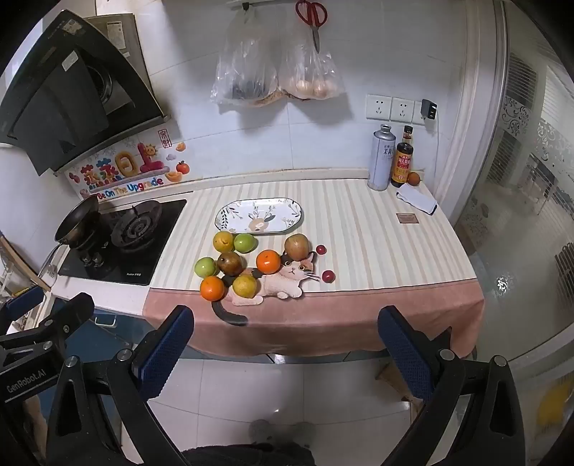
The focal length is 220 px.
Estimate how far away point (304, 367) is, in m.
1.090
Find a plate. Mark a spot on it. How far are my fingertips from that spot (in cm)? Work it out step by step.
Where the fingertips would meet: at (287, 304), depth ≈ 12.9 cm
Plate: at (259, 215), depth ≈ 72.2 cm
Ahead = object depth - fingertip depth = 72.2 - 12.9 = 59.3 cm
Right of the fingertips ≈ -8.6 cm
Down from the fingertips ≈ -12.9 cm
Total distance = √(ahead² + right² + down²) = √(59.3² + (-8.6)² + (-12.9)²) = 61.3 cm
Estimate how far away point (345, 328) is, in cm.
48.3
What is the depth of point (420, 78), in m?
0.480
